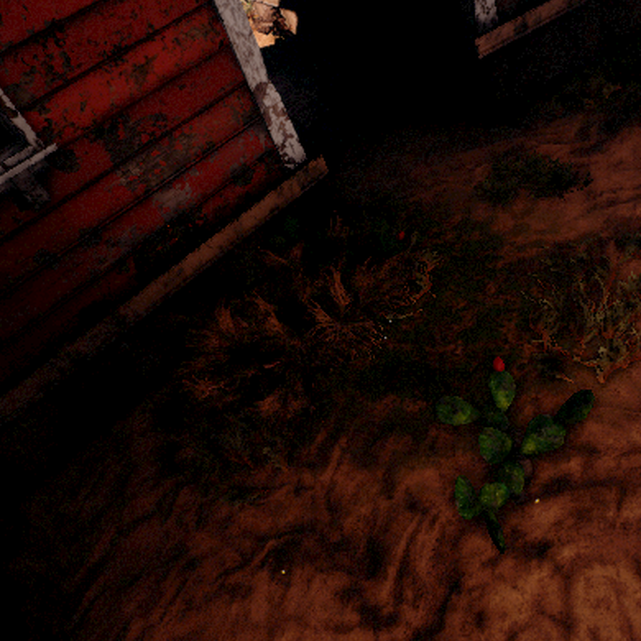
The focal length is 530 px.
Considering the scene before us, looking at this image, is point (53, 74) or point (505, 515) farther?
point (53, 74)

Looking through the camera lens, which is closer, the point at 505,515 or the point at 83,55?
the point at 505,515

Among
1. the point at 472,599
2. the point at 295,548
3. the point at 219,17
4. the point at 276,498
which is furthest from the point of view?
the point at 219,17

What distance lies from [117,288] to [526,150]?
3.16 meters

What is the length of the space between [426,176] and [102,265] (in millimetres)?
2589

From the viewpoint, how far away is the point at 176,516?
2746 millimetres

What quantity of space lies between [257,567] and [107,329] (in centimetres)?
161

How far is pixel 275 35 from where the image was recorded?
9.08 metres

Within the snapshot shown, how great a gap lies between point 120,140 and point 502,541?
2692 mm

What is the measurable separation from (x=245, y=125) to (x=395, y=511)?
2.43m

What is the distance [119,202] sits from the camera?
304 centimetres

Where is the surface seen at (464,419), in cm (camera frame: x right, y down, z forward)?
(65, 45, 230)

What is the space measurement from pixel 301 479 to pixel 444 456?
2.37ft

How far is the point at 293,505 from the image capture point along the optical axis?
2.53 meters

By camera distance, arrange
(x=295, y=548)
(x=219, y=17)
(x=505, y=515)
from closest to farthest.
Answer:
(x=505, y=515), (x=295, y=548), (x=219, y=17)

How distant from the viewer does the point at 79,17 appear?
2693 mm

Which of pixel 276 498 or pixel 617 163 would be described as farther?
pixel 617 163

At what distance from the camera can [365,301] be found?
2989 millimetres

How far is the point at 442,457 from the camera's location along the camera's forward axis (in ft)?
7.88

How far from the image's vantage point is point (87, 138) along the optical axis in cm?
286

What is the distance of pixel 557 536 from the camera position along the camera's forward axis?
1983 millimetres

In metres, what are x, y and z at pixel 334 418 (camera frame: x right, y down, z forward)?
(0.08, 0.54, 2.83)

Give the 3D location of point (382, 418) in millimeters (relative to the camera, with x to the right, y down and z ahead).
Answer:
(328, 518, 2709)
